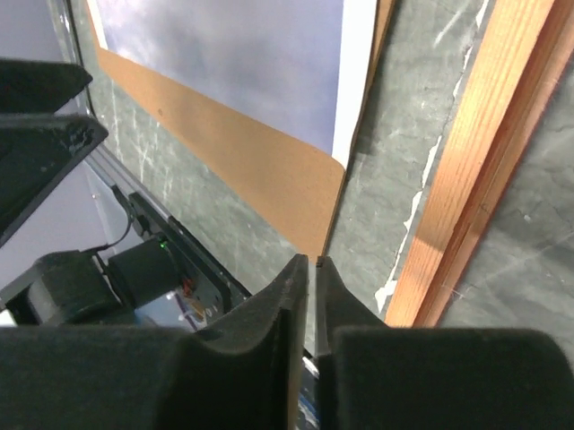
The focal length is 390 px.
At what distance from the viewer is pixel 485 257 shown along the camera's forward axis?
15.3cm

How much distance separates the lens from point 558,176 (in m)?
0.120

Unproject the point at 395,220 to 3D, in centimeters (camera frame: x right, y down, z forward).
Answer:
(5.3, 0.3, 18.5)

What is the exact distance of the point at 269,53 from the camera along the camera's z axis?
0.646ft

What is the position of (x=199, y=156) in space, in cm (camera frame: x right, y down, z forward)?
(-6.8, -4.6, 31.5)

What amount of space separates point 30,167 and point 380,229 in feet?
0.530

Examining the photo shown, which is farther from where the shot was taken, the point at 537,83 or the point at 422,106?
the point at 422,106

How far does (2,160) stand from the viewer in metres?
0.173

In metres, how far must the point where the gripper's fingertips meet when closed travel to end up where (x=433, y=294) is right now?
0.063

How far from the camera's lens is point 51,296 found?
36.3cm

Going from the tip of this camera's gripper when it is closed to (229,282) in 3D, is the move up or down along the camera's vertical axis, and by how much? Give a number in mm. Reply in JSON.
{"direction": "down", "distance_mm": 47}

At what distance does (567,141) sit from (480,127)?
0.029 meters

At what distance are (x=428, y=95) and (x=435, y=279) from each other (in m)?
0.075

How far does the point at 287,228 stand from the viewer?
0.841 feet

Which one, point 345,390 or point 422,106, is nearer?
point 345,390

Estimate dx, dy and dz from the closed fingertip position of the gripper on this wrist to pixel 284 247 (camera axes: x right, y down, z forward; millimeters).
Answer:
(-11, 5, 128)

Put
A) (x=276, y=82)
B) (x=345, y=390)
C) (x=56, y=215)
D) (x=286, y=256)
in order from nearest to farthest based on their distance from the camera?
(x=345, y=390) → (x=276, y=82) → (x=286, y=256) → (x=56, y=215)

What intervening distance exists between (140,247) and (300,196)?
0.867 feet

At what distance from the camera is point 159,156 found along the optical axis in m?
0.394

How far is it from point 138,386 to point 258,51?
0.197 meters

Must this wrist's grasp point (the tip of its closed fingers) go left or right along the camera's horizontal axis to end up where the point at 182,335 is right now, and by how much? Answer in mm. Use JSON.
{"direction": "left", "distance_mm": 19}

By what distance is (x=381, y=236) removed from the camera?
0.197 metres

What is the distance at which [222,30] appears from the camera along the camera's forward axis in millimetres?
218

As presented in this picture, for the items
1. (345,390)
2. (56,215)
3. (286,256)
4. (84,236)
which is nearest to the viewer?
(345,390)

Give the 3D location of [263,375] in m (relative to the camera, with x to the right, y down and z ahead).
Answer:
(-0.003, 0.020, 0.048)

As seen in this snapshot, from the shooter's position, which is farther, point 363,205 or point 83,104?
point 83,104
